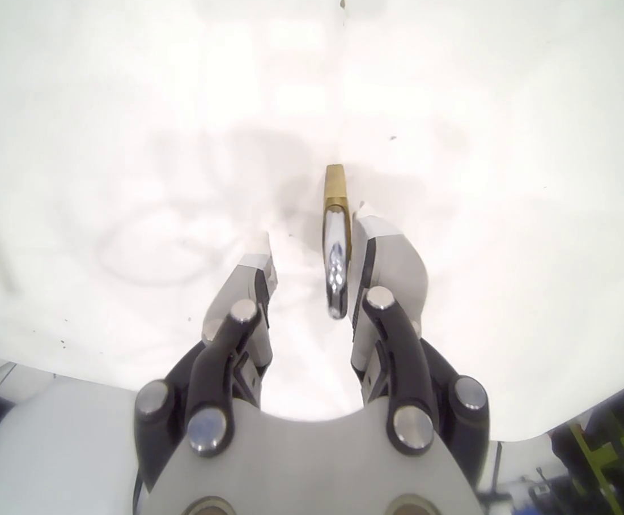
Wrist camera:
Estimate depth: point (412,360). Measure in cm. 7.1
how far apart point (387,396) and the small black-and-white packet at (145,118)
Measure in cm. no small black-and-white packet in this image
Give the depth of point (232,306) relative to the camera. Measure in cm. 8.9
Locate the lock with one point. (336,234)
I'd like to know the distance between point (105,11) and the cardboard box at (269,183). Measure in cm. not in the image
